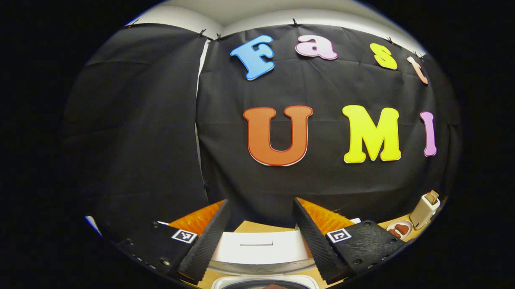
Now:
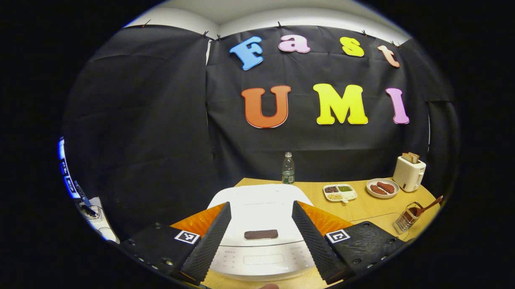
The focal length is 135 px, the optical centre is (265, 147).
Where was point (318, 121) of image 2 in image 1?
[346, 159]
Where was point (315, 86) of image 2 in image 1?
[345, 109]
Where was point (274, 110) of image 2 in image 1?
[289, 142]
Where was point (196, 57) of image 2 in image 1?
[187, 61]
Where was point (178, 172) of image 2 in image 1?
[166, 210]
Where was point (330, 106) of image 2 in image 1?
[363, 138]
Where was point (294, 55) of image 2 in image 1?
[316, 62]
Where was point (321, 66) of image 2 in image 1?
[352, 80]
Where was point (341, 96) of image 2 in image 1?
[376, 123]
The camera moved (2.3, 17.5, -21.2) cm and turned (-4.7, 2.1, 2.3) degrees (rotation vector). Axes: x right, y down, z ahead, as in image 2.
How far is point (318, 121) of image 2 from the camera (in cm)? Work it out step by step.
Same point in image 1: (346, 159)
Lens distortion: too large to triangulate
Depth ≈ 74.1 cm
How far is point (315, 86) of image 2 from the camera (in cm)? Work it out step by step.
Same point in image 1: (345, 109)
Lens distortion: too large to triangulate
Depth ≈ 71.4 cm
